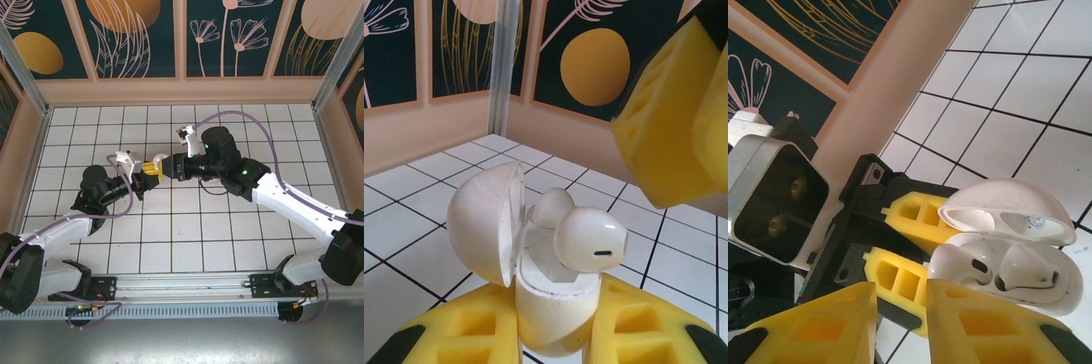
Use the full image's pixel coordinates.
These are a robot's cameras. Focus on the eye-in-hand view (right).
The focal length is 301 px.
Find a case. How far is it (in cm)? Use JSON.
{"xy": [1057, 291], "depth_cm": 9.5}
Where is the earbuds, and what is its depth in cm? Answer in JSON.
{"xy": [966, 265], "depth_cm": 10.3}
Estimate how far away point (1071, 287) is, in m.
0.094
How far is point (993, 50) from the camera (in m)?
0.519
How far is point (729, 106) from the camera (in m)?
0.542
